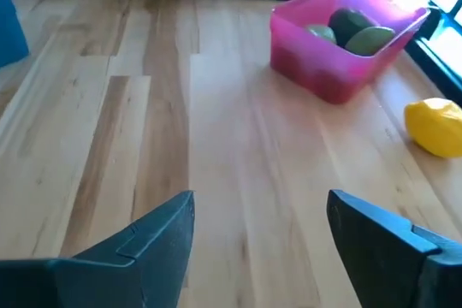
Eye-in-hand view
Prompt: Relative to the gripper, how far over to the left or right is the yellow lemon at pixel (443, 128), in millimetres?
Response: Right: 178 millimetres

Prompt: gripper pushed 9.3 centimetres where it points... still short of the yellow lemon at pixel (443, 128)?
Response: Yes

